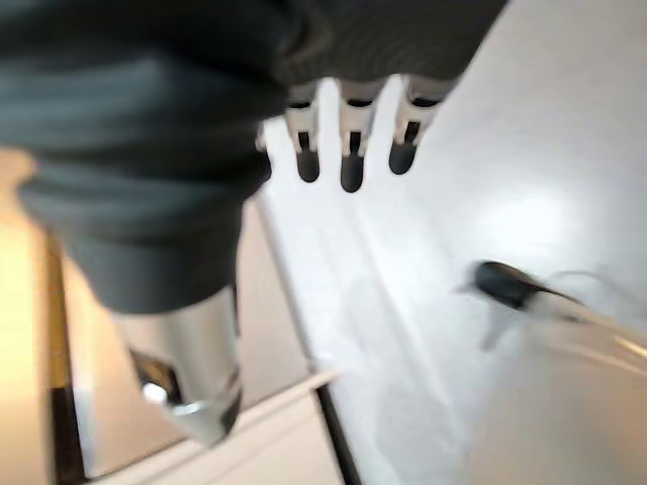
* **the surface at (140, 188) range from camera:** 68 millimetres.
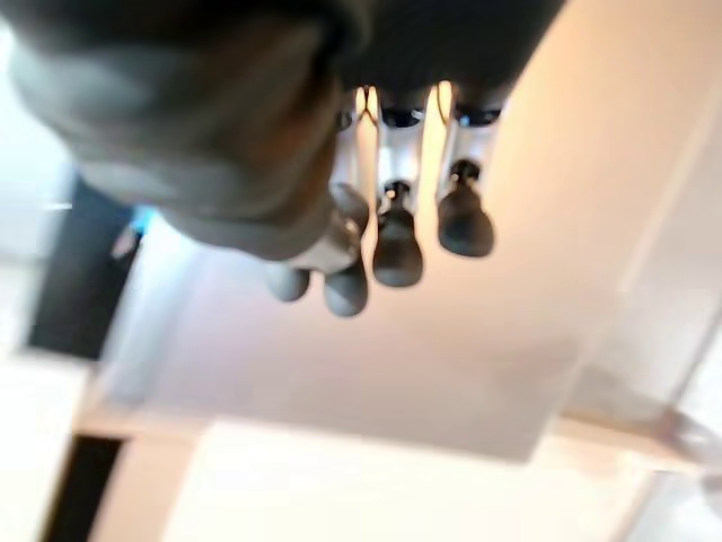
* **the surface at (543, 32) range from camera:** 68 millimetres.
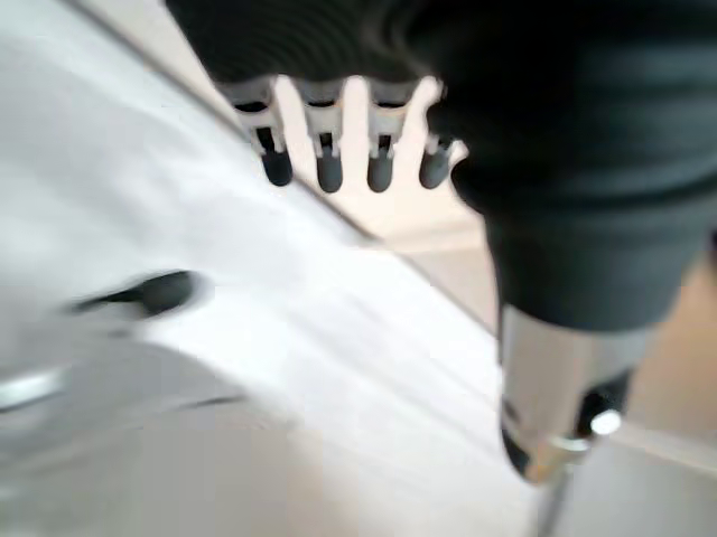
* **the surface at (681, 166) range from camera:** 73 millimetres.
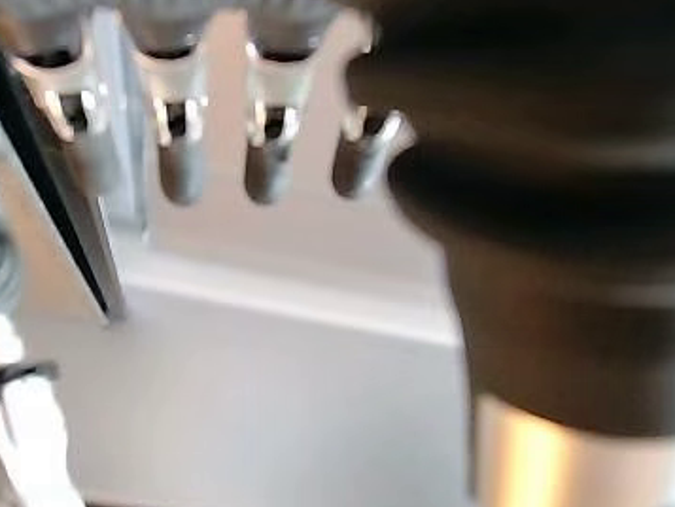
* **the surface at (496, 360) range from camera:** 74 millimetres.
